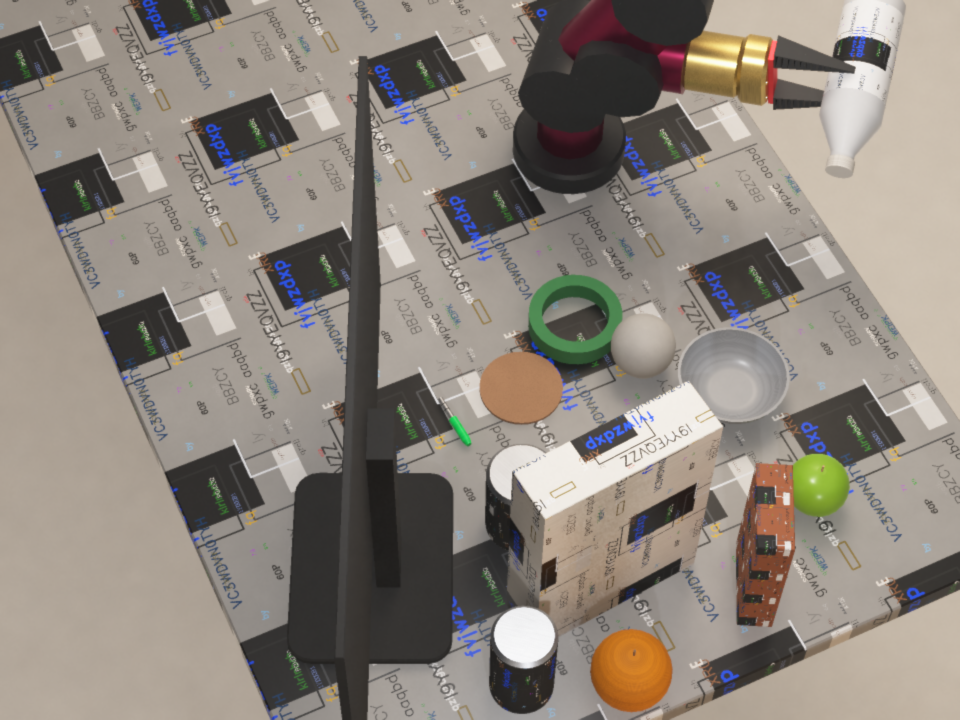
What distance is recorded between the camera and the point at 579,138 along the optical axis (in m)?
2.359

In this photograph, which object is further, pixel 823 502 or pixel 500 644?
pixel 823 502

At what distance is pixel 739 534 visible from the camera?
2127mm

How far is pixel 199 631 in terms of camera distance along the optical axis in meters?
2.795

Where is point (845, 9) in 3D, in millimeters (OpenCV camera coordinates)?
(399, -382, 2220)

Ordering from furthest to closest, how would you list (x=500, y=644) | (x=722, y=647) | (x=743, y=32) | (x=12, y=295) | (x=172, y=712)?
(x=743, y=32)
(x=12, y=295)
(x=172, y=712)
(x=722, y=647)
(x=500, y=644)

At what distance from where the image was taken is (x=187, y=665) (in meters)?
2.768

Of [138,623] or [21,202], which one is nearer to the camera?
[138,623]

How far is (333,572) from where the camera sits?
2.126 m

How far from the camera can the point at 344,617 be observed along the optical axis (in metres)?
1.606

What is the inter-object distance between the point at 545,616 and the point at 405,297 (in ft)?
1.624

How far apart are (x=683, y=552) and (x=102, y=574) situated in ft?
3.437

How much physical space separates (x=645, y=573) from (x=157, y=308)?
0.644 meters

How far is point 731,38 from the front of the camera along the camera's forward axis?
2214mm

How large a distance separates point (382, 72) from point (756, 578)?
33.37 inches

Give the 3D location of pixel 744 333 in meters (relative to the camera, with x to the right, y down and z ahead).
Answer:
(0.294, -0.029, 2.263)

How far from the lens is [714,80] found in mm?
2211
